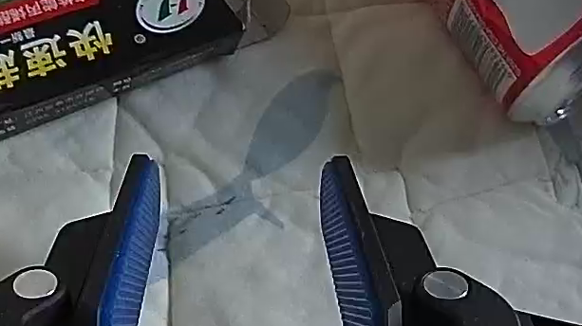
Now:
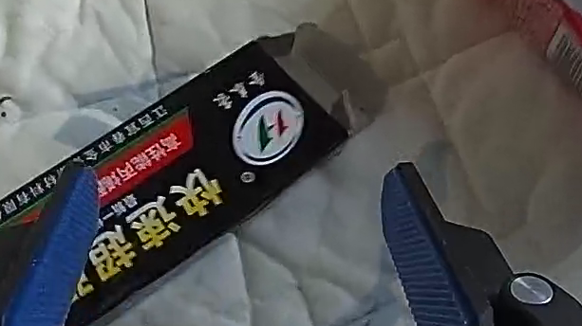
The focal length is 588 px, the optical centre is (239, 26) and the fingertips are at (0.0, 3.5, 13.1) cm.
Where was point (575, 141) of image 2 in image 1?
[463, 110]
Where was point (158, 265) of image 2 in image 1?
[37, 93]
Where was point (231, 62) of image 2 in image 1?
out of view
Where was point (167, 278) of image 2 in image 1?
[44, 114]
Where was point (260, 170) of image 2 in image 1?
[152, 36]
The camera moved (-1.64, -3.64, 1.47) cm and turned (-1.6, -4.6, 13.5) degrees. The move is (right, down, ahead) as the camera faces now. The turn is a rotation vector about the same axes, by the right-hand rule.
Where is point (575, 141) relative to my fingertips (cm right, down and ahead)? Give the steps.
Same point in image 1: (463, 110)
Lens distortion: too large to triangulate
Depth by eye: about 17.5 cm
Right of the camera: about 11.5 cm
Down from the camera: about 4.0 cm
From the fingertips = (right, down, depth) - fingertips = (11.5, 4.0, 17.5) - (0.0, 3.5, 13.1) = (11.5, 0.5, 4.4) cm
Between the fingers? no
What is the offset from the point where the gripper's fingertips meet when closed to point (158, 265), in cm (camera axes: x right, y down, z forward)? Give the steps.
Same point in image 1: (37, 93)
Lens distortion: large, but it mostly cancels out here
Corrected for the turn = (37, 93) rotated by (1.6, 4.6, -13.5) degrees = (107, 114)
Parallax in y = 114 - 265 = -151 px
Pixels from centre = 114 - 26 = 88 px
Depth = (focal length * move down - pixels from centre * move ahead) / parallax = (588 * (-3.64) - 88 * 1.47) / (-151) = (-2140.32 - 129.36) / (-151) = -2269.68 / (-151) = 15.0 cm
Right of the camera: about -2.2 cm
Down from the camera: about 6.5 cm
From the fingertips = (right, down, depth) - fingertips = (-2.2, 6.5, 15.0) - (0.0, 3.5, 13.1) = (-2.2, 3.0, 1.9) cm
Between the fingers? no
